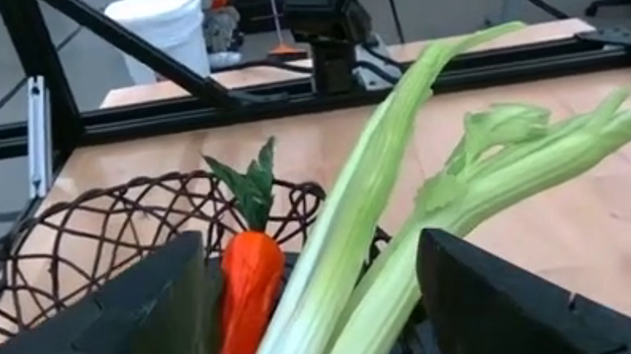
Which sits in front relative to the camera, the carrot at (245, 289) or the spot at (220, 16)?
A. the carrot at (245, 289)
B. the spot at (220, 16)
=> A. the carrot at (245, 289)
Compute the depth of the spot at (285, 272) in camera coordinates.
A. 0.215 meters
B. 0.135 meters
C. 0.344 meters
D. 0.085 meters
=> C. 0.344 meters
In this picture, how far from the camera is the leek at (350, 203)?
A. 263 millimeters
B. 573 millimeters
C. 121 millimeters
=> A. 263 millimeters
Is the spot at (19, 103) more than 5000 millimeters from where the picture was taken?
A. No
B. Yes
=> A. No
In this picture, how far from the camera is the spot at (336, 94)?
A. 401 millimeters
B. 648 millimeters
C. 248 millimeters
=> B. 648 millimeters
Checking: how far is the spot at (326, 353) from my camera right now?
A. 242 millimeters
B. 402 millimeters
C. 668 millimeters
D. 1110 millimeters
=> A. 242 millimeters
